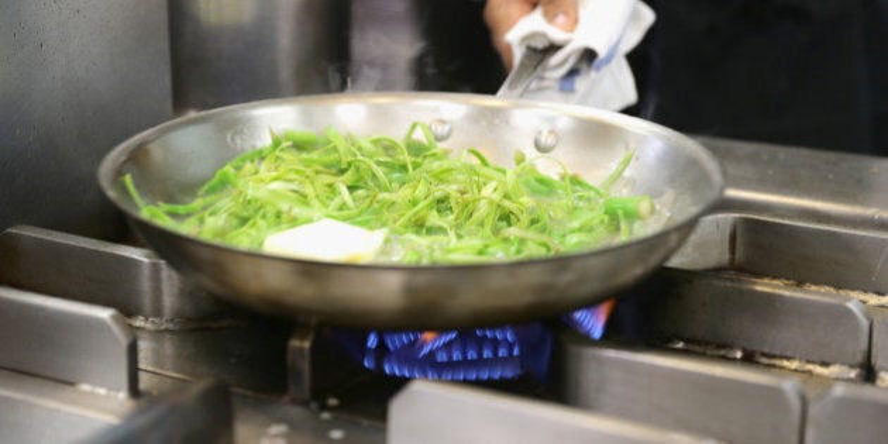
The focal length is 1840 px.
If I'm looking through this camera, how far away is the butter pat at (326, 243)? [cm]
About 84.0 cm.
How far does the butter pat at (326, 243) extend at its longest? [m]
About 0.056 m.
